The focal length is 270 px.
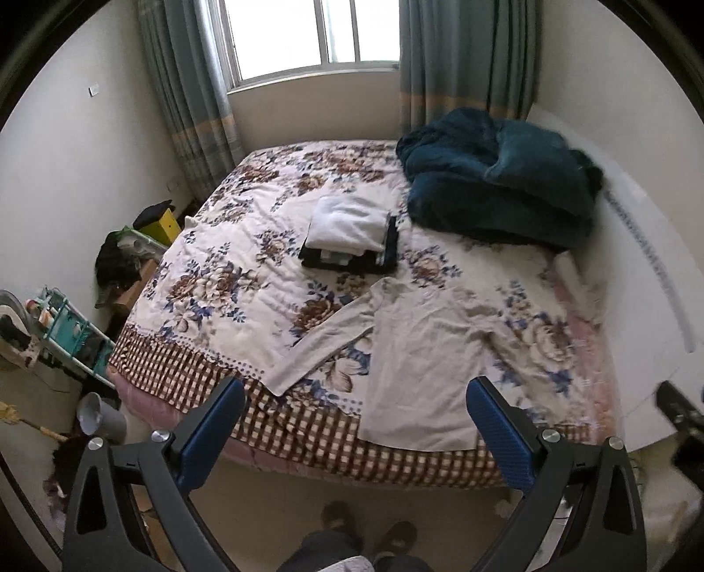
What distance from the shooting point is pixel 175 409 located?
0.49 meters

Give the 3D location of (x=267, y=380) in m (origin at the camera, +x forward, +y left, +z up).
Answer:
(0.524, 0.178, -0.169)

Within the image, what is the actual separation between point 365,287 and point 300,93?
1355 mm

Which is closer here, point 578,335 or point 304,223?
point 578,335

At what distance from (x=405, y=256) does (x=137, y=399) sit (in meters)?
0.85

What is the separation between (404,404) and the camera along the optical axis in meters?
0.48

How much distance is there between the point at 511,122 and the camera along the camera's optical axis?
0.71 m

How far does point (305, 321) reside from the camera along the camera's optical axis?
0.62 m

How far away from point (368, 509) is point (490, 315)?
2.186 ft

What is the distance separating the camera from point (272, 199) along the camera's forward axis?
96.6cm

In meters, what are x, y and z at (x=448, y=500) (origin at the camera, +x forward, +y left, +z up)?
(0.633, -0.293, -0.628)

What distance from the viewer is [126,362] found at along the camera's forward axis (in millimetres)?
573

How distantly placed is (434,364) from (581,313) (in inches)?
20.05

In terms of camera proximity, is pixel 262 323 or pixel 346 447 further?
pixel 262 323

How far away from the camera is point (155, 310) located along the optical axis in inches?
26.88

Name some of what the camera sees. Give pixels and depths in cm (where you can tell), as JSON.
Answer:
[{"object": "beige long-sleeved shirt", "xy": [418, 351], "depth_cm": 54.5}, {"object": "rack", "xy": [75, 330]}, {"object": "dark teal blanket", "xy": [497, 175], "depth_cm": 60.8}, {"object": "grey bucket", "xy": [99, 419]}]

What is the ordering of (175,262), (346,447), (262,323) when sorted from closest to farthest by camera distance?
(346,447)
(262,323)
(175,262)

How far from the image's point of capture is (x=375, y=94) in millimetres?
1213
